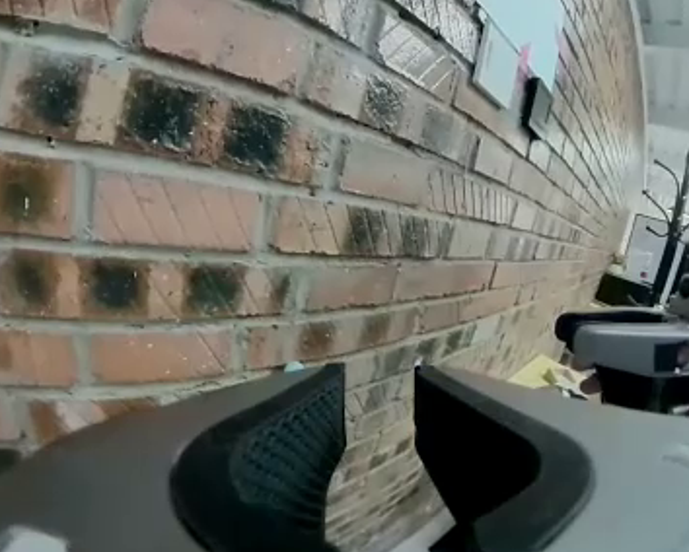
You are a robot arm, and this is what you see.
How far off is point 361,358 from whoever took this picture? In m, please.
0.365 metres
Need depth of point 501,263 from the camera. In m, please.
0.500 metres
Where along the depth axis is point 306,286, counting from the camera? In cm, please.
27.4 centimetres
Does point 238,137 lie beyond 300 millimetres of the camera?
no
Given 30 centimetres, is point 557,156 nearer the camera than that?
no
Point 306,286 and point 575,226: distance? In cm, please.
93.3 centimetres
